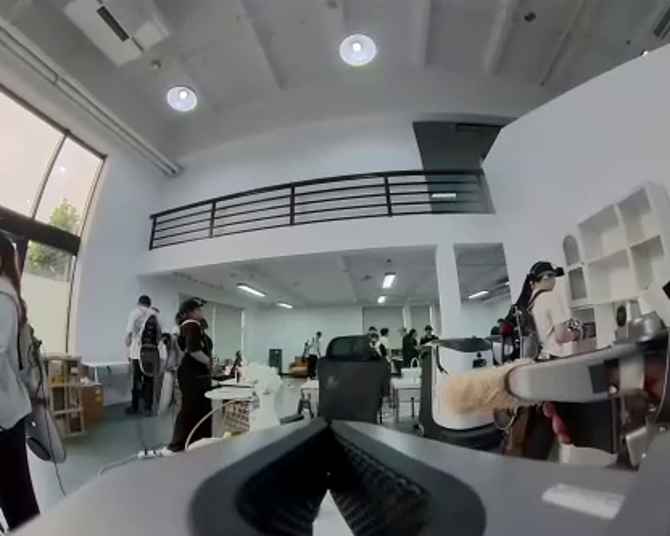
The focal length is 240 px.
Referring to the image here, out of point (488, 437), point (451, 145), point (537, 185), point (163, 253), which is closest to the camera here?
point (488, 437)

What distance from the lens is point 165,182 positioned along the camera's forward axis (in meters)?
4.475

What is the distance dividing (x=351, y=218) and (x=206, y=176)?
299.4 centimetres

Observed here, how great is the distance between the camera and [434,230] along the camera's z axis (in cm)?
324.9

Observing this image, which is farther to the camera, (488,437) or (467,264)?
(467,264)

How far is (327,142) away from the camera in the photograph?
4.145 m

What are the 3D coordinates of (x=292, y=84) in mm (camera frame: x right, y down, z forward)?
(-772, -3574, 4169)

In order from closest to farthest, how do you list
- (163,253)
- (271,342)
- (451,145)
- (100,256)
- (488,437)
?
(488,437)
(100,256)
(163,253)
(451,145)
(271,342)

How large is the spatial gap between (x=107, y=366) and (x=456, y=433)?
4544 mm

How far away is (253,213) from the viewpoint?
3.903 metres

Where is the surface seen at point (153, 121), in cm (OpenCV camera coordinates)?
(-348.4, -302.8, 380.5)

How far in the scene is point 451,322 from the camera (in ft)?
9.649

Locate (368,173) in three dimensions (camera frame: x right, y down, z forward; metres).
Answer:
(0.528, -1.524, 3.815)

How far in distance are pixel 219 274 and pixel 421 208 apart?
4.013m

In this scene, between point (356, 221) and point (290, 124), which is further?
point (290, 124)

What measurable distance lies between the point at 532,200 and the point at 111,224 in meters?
6.016

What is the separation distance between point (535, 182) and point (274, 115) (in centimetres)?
430.7

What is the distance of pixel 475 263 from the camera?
161.77 inches

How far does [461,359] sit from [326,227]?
7.905 ft

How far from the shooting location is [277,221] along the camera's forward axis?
3812 mm

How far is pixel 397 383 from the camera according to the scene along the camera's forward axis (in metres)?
2.983

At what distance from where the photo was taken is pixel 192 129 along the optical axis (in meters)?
4.438

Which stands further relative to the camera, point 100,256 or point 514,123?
point 100,256
